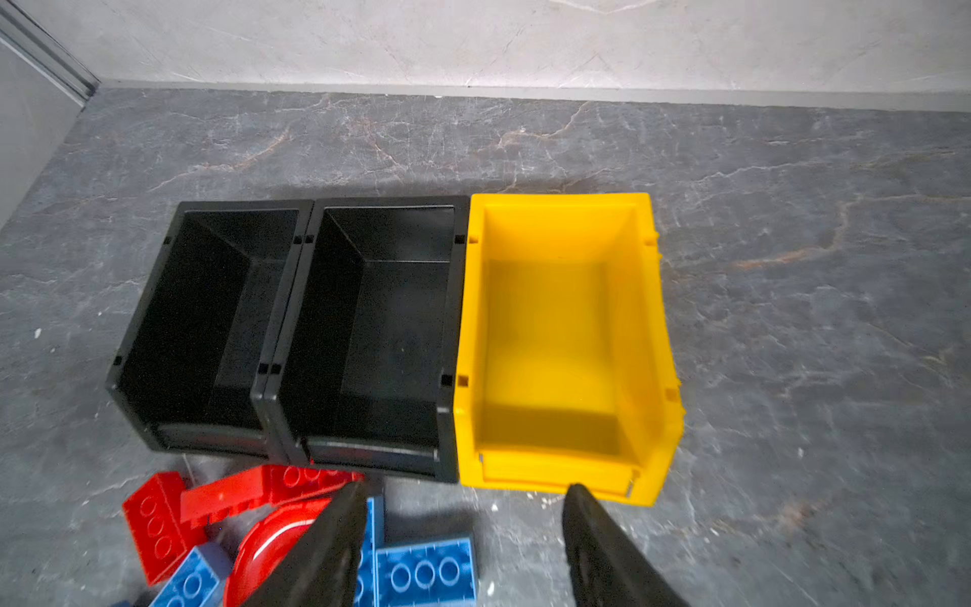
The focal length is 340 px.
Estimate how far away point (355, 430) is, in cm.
26.9
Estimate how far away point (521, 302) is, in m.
0.287
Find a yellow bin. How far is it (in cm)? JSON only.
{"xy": [568, 399], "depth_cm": 25.7}
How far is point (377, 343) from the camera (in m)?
0.292
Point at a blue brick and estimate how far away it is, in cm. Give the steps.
Pixel: (426, 574)
Edges: (376, 574), (475, 570)
Size in pixels = sqrt((475 - 376)**2 + (574 - 570)**2) = 99 px
Physical size ~ 6.5 cm
Depth = focal length * physical size / size in pixels = 340 * 6.5 / 99 = 22.3 cm
